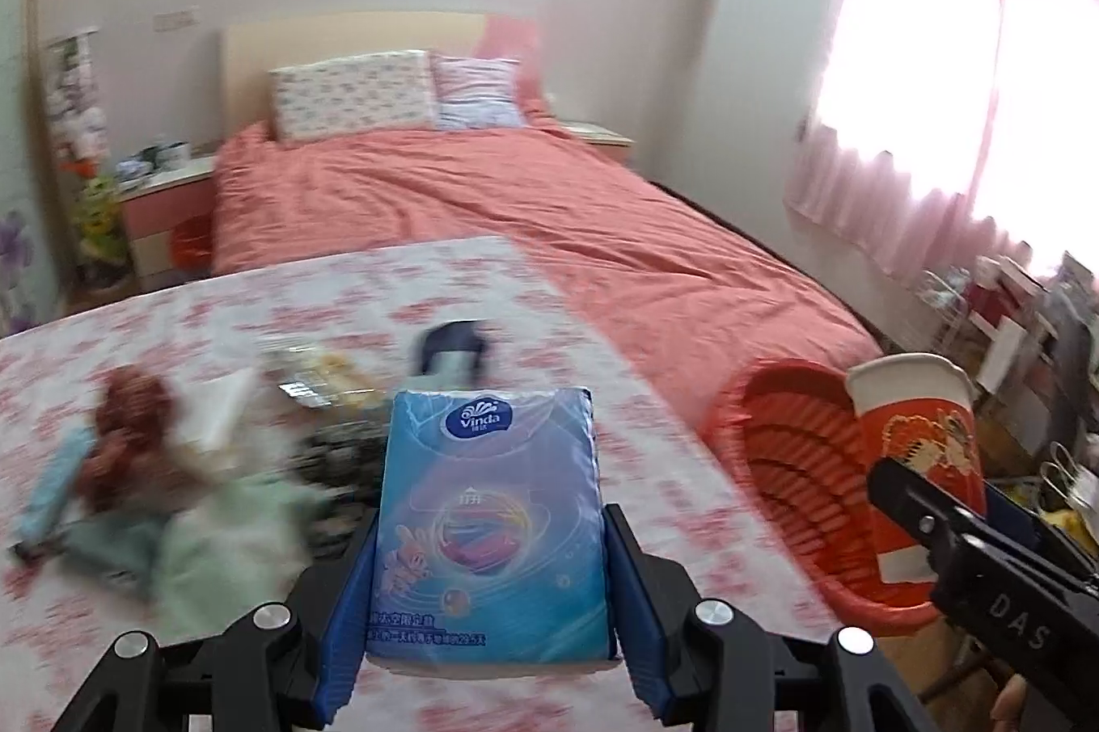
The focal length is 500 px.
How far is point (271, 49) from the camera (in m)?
1.528
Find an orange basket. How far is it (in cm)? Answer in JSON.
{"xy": [788, 467], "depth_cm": 48.0}
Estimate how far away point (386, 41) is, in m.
1.727
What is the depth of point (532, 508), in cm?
10.6
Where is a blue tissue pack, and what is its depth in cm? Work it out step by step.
Position in the image: (489, 515)
Opposite edges: (376, 531), (602, 534)
Apparent span = √((602 - 376)² + (534 - 531)²) = 226 px
True span ≈ 4.9 cm
Depth = focal length × true span / apparent span = 500 × 4.9 / 226 = 10.8 cm
